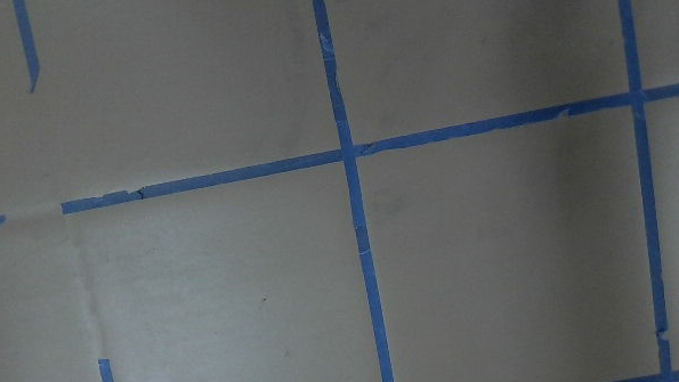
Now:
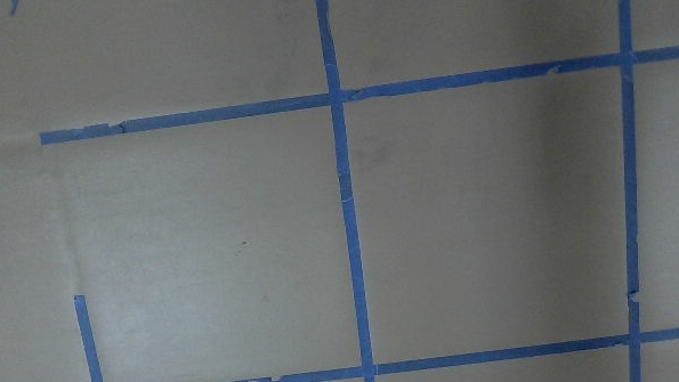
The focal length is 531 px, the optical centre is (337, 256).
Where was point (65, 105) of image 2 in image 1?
[85, 175]
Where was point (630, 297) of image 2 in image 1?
[659, 335]
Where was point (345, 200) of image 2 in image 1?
[362, 252]
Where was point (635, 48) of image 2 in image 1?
[644, 86]
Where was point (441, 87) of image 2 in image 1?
[451, 136]
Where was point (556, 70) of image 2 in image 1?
[566, 112]
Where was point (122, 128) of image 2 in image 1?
[140, 194]
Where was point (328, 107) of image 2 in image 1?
[341, 163]
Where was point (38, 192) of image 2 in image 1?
[61, 259]
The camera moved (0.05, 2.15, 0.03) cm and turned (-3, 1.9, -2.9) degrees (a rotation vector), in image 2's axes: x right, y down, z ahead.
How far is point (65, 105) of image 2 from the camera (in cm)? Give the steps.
Same point in image 1: (85, 175)
Lens distortion: small
Corrected for the turn = (85, 175) rotated by (3, -1.9, 2.9) degrees = (66, 131)
Shift in y = 131 - 105 = 26 px
Pixels from centre = 131 - 256 = -125 px
Depth = (focal length * move down - pixels from centre * move ahead) / shift = (531 * 2.15 - (-125) * 0.03) / 26 = (1141.65 - (-3.75)) / 26 = 1145.4 / 26 = 44.1 cm
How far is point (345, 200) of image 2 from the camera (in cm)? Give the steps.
Same point in image 1: (362, 252)
Lens distortion: small
Corrected for the turn = (362, 252) rotated by (3, -1.9, 2.9) degrees = (345, 225)
Shift in y = 225 - 200 = 25 px
Pixels from centre = 225 - 256 = -31 px
Depth = (focal length * move down - pixels from centre * move ahead) / shift = (531 * 2.15 - (-31) * 0.03) / 25 = (1141.65 - (-0.93)) / 25 = 1142.58 / 25 = 45.7 cm
